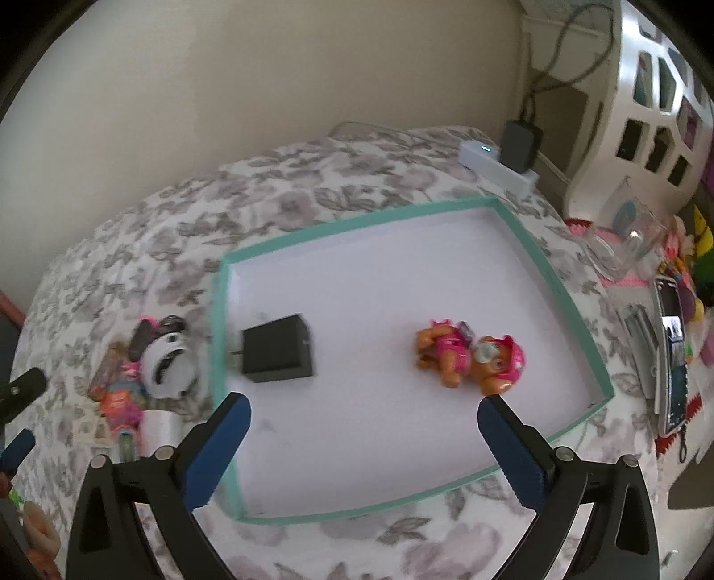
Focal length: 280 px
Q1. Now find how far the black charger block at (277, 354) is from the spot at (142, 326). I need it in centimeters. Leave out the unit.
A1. 15.1

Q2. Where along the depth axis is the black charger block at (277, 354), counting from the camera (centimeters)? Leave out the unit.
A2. 18.5

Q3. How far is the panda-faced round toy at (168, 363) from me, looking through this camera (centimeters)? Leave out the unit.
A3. 21.8

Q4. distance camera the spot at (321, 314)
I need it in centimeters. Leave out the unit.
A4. 23.1

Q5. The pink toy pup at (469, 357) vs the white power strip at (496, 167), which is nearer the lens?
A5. pink toy pup

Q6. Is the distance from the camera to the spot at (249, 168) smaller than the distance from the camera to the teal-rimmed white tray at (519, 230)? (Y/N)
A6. N

